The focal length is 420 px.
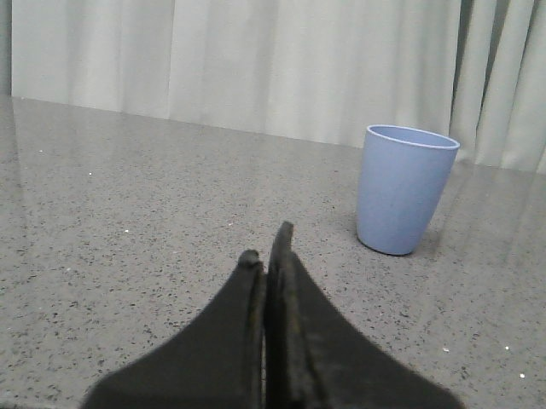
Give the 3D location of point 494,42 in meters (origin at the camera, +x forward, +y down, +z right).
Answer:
(0.725, -0.247, 0.379)

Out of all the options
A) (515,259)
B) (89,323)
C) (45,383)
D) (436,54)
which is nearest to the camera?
(45,383)

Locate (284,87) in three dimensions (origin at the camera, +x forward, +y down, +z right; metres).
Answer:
(0.753, -0.177, 0.019)

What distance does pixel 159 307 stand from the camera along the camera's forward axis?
0.864 ft

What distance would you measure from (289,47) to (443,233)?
433mm

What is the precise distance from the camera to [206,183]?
1.610ft

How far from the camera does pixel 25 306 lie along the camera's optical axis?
0.812 feet

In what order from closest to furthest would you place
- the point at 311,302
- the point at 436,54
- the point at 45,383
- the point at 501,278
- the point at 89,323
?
the point at 311,302 → the point at 45,383 → the point at 89,323 → the point at 501,278 → the point at 436,54

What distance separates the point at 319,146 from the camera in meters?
0.755

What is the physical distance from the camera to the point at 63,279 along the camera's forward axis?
10.94 inches

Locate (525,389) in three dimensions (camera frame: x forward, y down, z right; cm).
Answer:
(23.9, 11.6, 14.3)

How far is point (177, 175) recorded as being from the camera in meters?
0.499

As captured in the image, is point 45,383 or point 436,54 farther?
point 436,54

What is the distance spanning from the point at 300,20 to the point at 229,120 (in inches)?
8.44

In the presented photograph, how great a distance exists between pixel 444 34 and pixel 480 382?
0.615 metres

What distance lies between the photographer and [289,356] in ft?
0.246

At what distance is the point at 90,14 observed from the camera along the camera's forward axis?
2.357 ft

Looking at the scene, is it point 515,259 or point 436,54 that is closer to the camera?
point 515,259

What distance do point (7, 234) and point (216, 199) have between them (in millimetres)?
191

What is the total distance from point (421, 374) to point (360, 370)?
204 millimetres

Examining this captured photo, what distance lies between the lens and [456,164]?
77.5cm

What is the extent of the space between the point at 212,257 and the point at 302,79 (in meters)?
0.495
